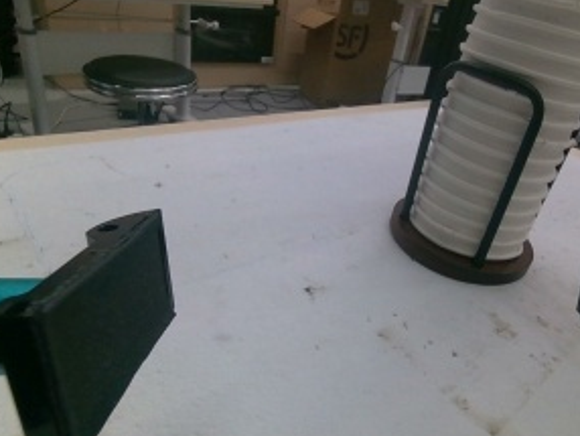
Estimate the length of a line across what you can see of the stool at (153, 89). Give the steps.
True size ≈ 27.5 cm
Edge pixels: (92, 89), (193, 89)
Apparent size = 193 - 92 = 101 px
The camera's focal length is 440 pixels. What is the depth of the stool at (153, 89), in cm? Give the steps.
Distance from the camera = focal length × true size / apparent size = 440 × 27.5 / 101 = 119.8 cm
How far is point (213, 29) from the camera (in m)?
2.484
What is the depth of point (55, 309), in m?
0.058
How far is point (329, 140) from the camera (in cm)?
48.2
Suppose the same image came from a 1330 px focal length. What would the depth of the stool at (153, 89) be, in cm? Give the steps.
Distance from the camera = focal length × true size / apparent size = 1330 × 27.5 / 101 = 362.1 cm
